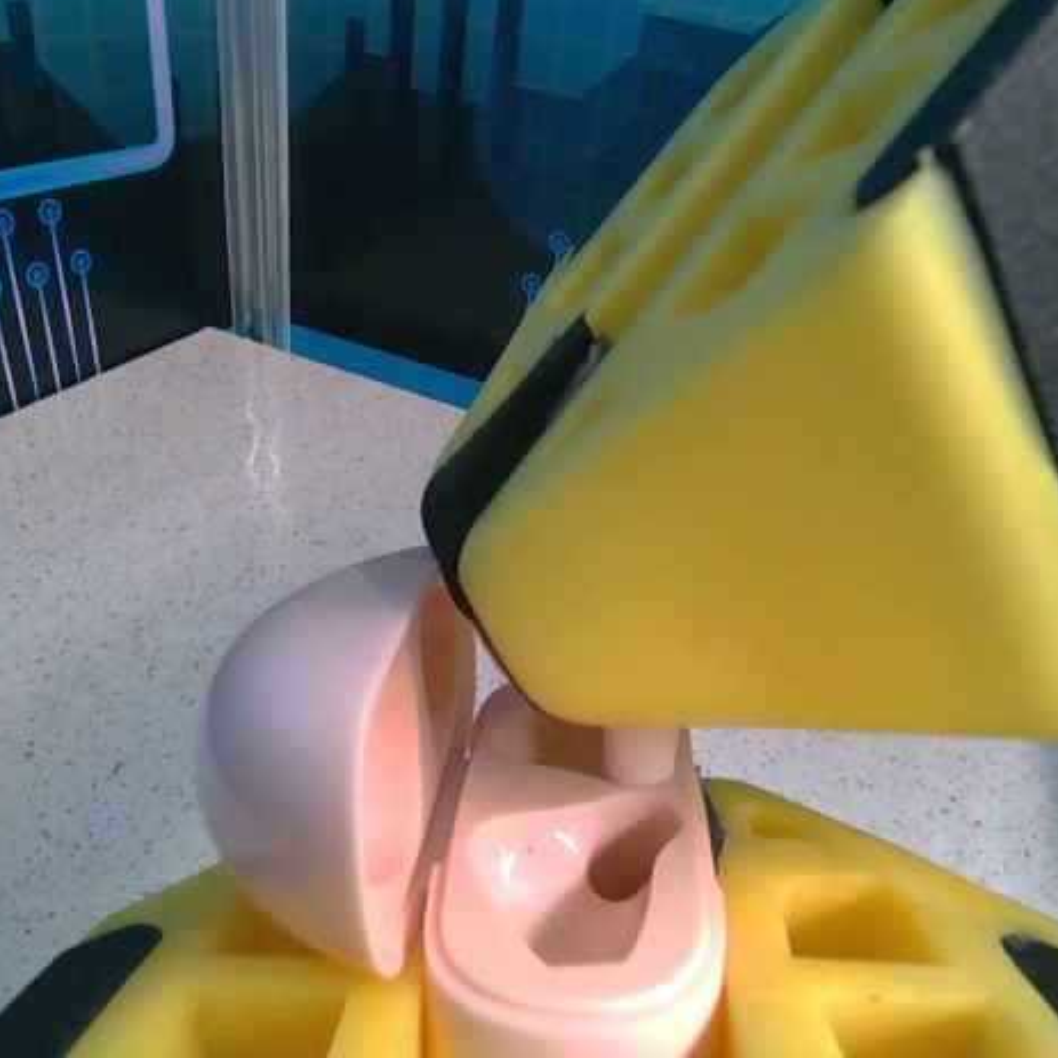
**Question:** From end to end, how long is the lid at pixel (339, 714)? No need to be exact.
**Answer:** 3 cm

